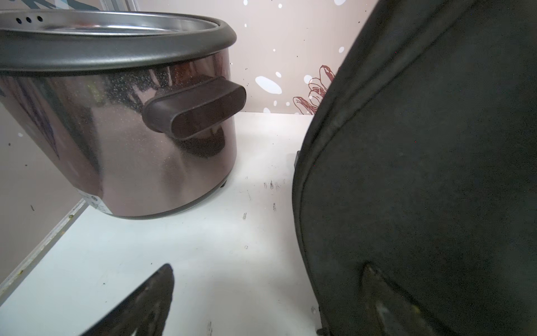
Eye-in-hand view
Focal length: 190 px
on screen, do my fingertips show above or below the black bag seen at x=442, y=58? The fingertips appear below the black bag seen at x=442, y=58 in the shot.
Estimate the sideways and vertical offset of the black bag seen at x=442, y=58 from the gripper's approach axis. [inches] You'd move 2.3 in right and 3.5 in up.
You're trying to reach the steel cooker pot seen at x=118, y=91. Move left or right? Going by the photo, left.
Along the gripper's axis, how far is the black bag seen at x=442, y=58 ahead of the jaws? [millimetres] I'd say 7 mm.
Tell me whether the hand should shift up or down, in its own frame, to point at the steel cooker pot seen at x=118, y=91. Move the gripper up.
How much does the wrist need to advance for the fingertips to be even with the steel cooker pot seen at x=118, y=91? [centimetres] 6.6 cm along the approach axis.
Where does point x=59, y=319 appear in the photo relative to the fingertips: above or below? In the photo, point x=59, y=319 is below the fingertips.
